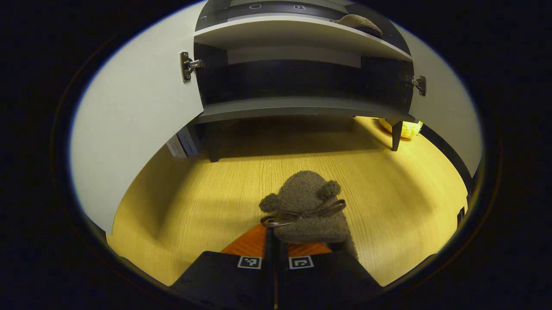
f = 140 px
Measured from the camera, point 193,79 is 0.15 m away.
Looking through the camera, point 330,99 is about 0.23 m away.
From the viewpoint of this photo, the wooden floor near 207,189 is 0.23 m away.
Between the brown fuzzy shoe near 308,209 and the shoe cabinet near 297,105, the one closer to the camera is the brown fuzzy shoe.
From the viewpoint, point 369,145 is farther than point 368,174 by approximately 0.08 m.
